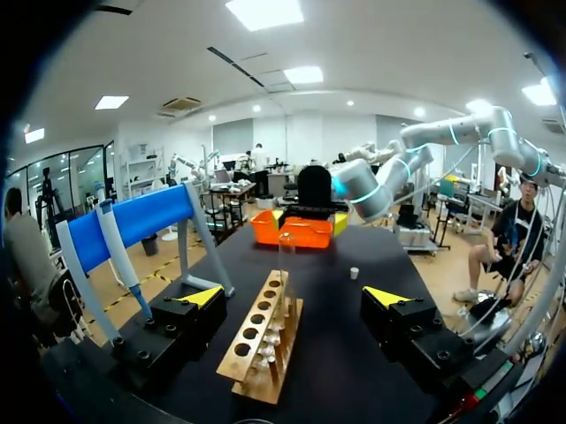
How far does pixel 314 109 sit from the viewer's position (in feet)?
14.507

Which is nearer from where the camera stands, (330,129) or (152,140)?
(152,140)

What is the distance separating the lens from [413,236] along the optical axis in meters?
1.945

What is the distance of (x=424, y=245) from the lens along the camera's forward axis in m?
1.945

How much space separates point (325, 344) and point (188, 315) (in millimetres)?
301

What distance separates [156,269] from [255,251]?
1.869m

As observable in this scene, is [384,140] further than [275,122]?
No

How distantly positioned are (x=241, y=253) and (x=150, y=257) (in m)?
2.224

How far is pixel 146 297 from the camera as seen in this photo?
49.92 inches

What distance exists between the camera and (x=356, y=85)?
2.773 meters

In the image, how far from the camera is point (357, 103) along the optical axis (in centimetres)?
368.4

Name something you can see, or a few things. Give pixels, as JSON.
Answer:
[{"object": "test tube", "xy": [287, 263]}]

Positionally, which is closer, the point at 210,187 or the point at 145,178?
the point at 210,187

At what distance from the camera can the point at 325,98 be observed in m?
3.542

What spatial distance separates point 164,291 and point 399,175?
0.763 meters

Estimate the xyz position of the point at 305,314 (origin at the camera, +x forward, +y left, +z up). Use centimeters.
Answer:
(36.0, -2.8, -19.7)

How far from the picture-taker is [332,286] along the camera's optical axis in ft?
1.474

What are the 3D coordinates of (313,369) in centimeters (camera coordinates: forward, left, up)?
(23.2, -3.4, -24.0)
